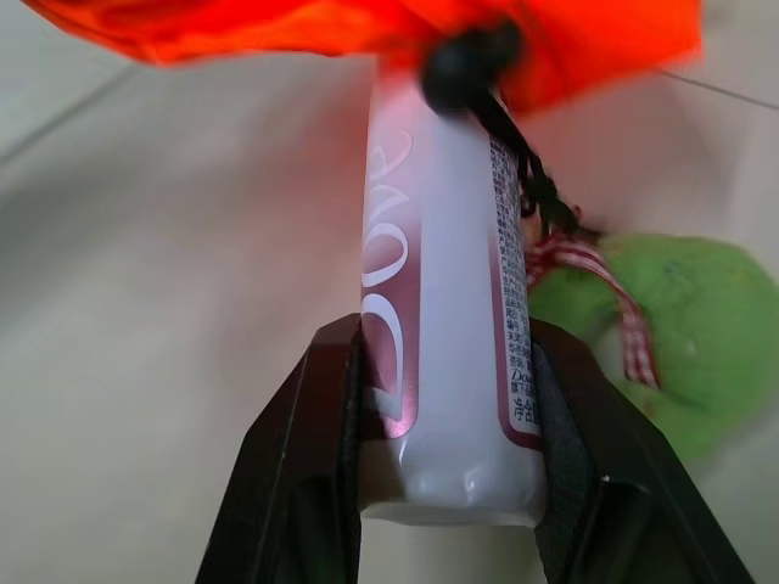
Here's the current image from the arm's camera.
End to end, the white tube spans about seventy-three millimetres.
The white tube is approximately twenty-nine millimetres in width.
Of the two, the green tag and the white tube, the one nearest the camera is the white tube.
